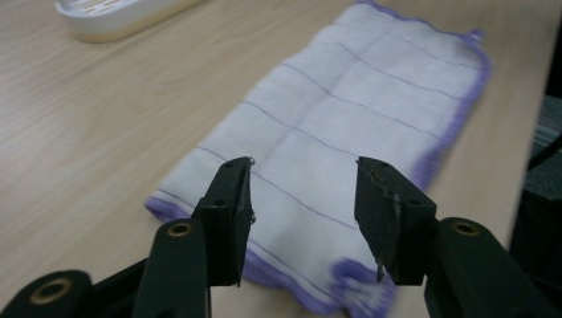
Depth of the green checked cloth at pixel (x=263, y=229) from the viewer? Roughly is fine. This image doesn't seem to have a green checked cloth in it.
Which one is less deep in the scene, point (x=194, y=115) or point (x=343, y=264)? Point (x=343, y=264) is in front.
What is the depth value of point (x=139, y=92)? Roughly is fine. 22 centimeters.
Point to the cloth, then give the depth in cm. (x=345, y=125), 21 centimeters
